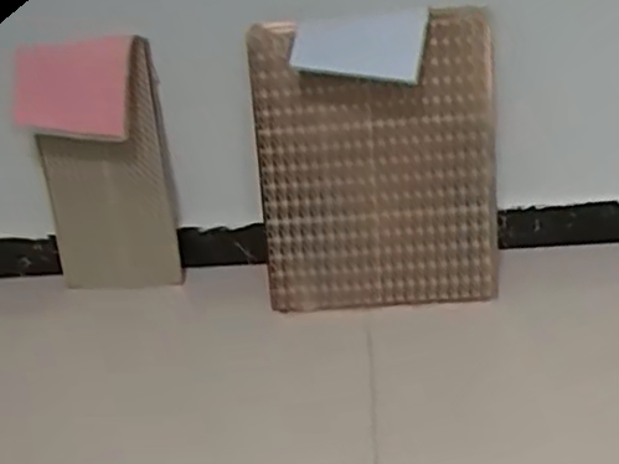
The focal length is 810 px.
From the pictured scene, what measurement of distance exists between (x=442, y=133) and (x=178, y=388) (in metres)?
0.775

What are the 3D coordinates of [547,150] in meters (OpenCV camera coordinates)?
(0.435, -0.148, 1.485)

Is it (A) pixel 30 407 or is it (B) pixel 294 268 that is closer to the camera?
(B) pixel 294 268

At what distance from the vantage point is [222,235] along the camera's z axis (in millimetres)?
1555

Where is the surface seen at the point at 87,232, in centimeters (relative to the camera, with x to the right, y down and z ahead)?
(-42.9, 0.1, 154.8)

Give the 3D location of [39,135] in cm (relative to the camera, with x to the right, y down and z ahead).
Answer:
(-47.9, -17.0, 141.6)

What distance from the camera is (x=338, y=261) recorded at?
143.4 cm

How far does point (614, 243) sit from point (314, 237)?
601mm

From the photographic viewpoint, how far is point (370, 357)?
1576 millimetres

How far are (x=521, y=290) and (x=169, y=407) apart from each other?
0.772m

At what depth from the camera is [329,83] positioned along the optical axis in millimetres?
1316

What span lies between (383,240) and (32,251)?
68.6 cm

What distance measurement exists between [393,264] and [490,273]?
17.3 cm

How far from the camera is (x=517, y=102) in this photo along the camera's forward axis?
138.7cm

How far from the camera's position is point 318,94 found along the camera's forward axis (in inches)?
53.07

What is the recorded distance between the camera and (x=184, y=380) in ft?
5.541

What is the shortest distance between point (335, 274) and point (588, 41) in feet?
1.855

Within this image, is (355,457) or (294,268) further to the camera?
(355,457)

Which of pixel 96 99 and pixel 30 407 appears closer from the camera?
pixel 96 99

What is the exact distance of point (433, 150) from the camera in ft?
4.610

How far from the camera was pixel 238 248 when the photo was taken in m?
1.561
